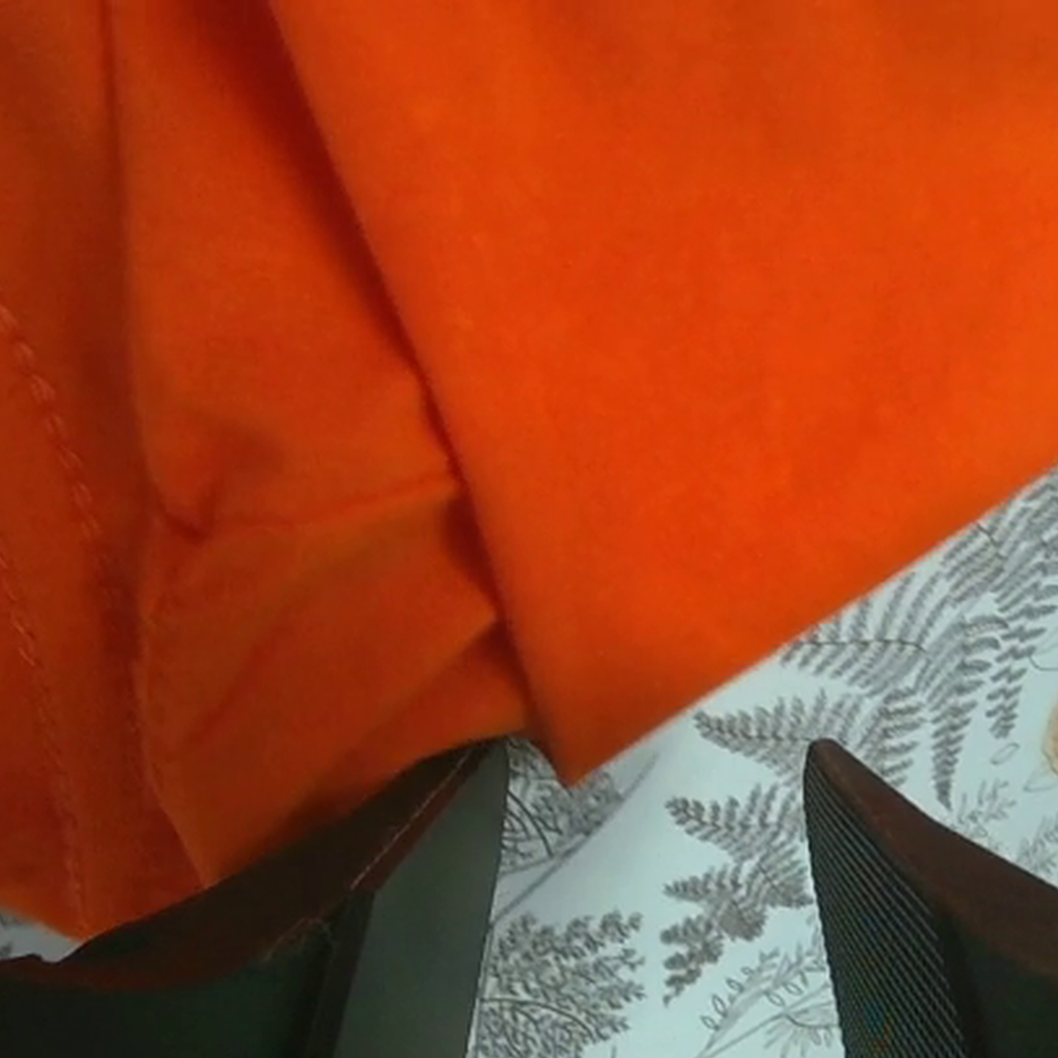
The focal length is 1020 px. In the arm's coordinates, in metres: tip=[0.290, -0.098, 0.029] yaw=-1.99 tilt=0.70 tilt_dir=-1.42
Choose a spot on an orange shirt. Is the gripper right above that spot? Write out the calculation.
Orange shirt: pixel (360, 383)
Going straight down, the gripper lands at: (586, 704)
Error right in the picture ≈ -0.034 m
Error up in the picture ≈ 0.060 m
Picture right, in the arm's axes = (cos(yaw), sin(yaw)) = (cos(-1.99), sin(-1.99)) = (-0.407, -0.913)
Picture up, in the arm's axes = (-sin(yaw), cos(yaw)) = (0.913, -0.407)
Move = error right × picture right + error up × picture up = -0.034 × (-0.407, -0.913) + 0.060 × (0.913, -0.407) = (0.069, 0.007) m
Goal = tip + move = (0.290, -0.098) + (0.069, 0.007) = (0.359, -0.091) m
Length of the move = √(0.069² + 0.007²) = 0.069 m
Lined up (within 0.02 m)? 0.069 ≥ 0.02, so no
